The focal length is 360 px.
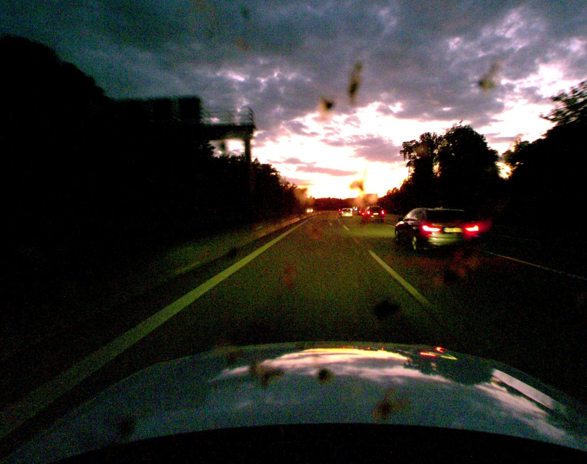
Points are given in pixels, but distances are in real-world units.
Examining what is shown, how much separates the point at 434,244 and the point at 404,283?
3418 mm

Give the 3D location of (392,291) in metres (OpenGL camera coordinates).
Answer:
(1.68, -1.00, -6.10)

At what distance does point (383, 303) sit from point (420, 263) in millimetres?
3935

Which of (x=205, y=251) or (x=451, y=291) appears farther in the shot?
(x=205, y=251)

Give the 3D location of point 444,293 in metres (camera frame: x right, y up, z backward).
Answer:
(2.53, -1.01, -5.95)

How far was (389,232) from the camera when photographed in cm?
1997

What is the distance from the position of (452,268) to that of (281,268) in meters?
4.02

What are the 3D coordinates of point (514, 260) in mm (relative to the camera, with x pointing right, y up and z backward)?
(5807, -740, -9171)

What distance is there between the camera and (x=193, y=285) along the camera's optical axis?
274 inches

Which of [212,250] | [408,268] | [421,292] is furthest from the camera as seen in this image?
[212,250]

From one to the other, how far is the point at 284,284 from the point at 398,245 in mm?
7588

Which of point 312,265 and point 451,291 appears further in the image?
point 312,265

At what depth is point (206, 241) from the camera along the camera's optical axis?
35.5 feet

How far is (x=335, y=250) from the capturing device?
39.2 ft

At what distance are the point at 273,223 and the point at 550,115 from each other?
232 ft

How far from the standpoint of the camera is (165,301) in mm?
5919

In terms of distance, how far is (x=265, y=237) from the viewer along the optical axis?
57.9 feet

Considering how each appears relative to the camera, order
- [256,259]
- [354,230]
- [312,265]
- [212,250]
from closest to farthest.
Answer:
[312,265]
[256,259]
[212,250]
[354,230]

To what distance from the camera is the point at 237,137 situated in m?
23.3

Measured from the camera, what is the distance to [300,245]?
13.7 metres

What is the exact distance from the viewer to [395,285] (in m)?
6.55

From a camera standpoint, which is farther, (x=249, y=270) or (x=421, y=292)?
(x=249, y=270)

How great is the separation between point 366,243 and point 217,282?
8.15 metres
